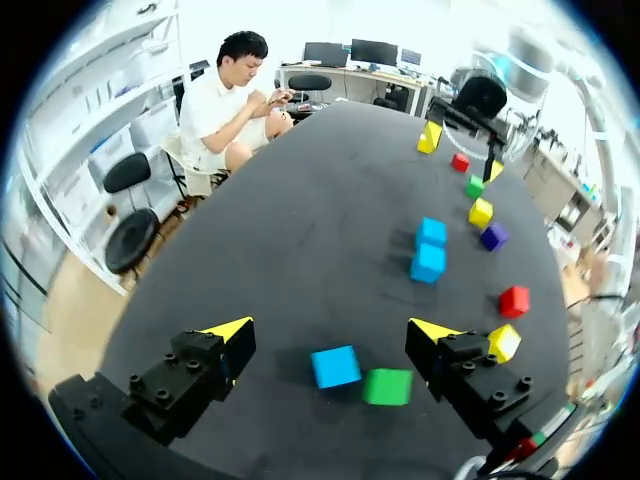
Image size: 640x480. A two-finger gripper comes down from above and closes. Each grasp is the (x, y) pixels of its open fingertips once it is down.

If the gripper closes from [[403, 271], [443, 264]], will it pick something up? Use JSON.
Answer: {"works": true}

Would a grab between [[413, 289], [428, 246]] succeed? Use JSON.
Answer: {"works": false, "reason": "blocked"}

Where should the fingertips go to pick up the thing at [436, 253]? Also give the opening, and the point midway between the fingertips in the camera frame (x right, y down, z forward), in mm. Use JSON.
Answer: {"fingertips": [[403, 261], [443, 274]], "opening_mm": 53, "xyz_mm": [110, 27, 227]}

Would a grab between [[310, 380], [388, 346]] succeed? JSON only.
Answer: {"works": false, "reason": "slips"}

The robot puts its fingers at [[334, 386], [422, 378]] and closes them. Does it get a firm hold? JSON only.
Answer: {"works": false, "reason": "blocked"}

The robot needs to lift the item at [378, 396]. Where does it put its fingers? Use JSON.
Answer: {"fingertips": [[379, 412], [386, 362]]}

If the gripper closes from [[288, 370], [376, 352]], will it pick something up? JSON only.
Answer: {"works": true}

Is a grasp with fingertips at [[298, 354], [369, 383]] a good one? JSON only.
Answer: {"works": false, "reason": "blocked"}

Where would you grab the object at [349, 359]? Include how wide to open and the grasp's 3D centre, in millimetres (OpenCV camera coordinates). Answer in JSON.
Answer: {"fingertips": [[321, 344], [349, 391]], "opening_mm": 51, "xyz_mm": [5, 108, 162]}

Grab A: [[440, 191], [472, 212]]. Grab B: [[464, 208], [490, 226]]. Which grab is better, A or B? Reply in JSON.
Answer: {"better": "B", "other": "finger_hits_object"}

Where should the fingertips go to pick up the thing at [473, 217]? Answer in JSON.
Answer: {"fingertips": [[465, 209], [490, 224]]}

